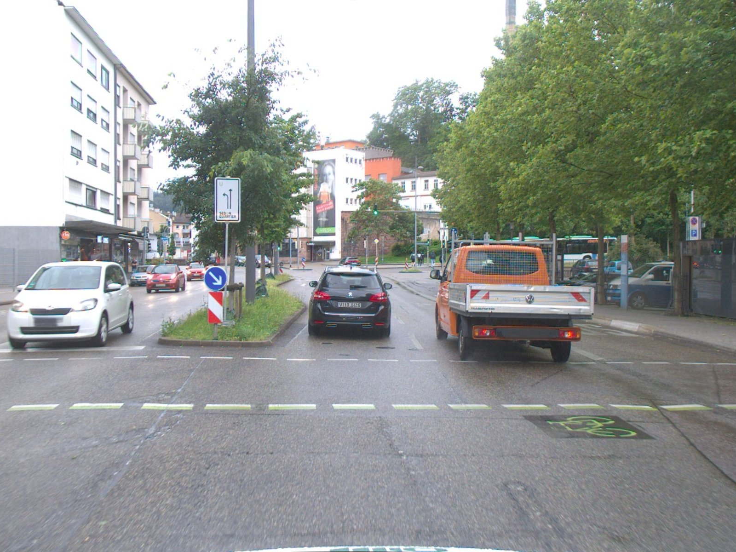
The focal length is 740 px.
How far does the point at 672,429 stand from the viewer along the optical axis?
7636 millimetres

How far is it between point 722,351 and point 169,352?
1070 cm

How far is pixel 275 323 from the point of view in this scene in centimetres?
1586

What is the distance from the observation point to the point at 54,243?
44.6 m

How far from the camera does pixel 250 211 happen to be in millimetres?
16634

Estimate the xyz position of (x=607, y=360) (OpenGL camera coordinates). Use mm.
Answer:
(4120, -1386, -12889)

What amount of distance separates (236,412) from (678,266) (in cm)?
2223

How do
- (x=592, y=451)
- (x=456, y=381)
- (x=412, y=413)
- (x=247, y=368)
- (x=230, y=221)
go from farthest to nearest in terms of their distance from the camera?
(x=230, y=221) > (x=247, y=368) > (x=456, y=381) > (x=412, y=413) > (x=592, y=451)

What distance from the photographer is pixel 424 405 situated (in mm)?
8521

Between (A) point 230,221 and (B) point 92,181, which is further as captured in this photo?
(B) point 92,181

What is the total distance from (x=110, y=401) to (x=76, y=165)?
140 feet

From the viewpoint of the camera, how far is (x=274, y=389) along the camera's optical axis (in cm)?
927

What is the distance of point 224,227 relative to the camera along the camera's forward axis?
1686 cm

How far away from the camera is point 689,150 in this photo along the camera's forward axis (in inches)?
699

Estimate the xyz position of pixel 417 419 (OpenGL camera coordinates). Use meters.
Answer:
(0.51, -1.41, -7.66)

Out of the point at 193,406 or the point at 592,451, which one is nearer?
the point at 592,451

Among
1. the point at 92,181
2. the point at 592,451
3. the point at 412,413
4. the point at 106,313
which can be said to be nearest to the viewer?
the point at 592,451

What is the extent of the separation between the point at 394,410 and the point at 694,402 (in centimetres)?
395

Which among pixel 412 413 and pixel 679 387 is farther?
pixel 679 387

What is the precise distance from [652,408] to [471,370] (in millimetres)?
3032

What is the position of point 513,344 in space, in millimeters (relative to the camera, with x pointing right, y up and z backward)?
(2446, -1100, -12619)

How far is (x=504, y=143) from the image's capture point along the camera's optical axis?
31.1 metres

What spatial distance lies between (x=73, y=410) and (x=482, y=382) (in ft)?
17.8
